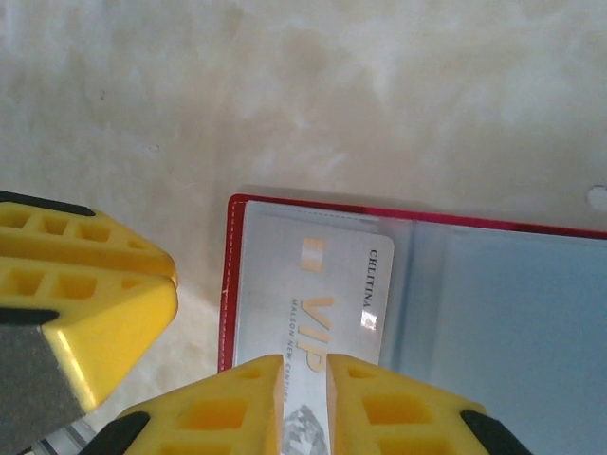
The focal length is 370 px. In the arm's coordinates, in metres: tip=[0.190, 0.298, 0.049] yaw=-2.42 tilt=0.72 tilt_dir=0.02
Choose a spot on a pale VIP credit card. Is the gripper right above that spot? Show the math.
Pale VIP credit card: at (315, 280)
Going straight down, the gripper lands at: (361, 339)
Offset right in the picture ≈ -0.017 m
Offset up in the picture ≈ 0.019 m
Picture right, in the arm's axes = (cos(yaw), sin(yaw)) = (cos(-2.42), sin(-2.42)) = (-0.751, -0.661)
Picture up, in the arm's axes = (-sin(yaw), cos(yaw)) = (0.661, -0.751)
Move = offset right × picture right + offset up × picture up = -0.017 × (-0.751, -0.661) + 0.019 × (0.661, -0.751) = (0.025, -0.003) m
Goal = tip + move = (0.190, 0.298) + (0.025, -0.003) = (0.215, 0.295) m
Length of the move = √(0.025² + (-0.003)²) = 0.025 m
Lined up (within 0.02 m)? 0.025 ≥ 0.02, so no
